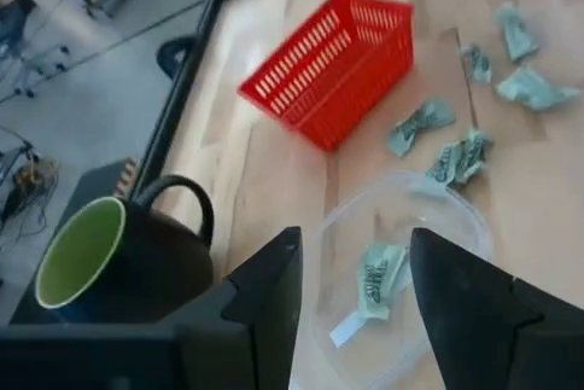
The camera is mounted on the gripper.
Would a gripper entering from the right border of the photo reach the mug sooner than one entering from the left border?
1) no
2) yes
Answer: 1
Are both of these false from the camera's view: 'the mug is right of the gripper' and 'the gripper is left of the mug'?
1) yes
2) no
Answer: 1
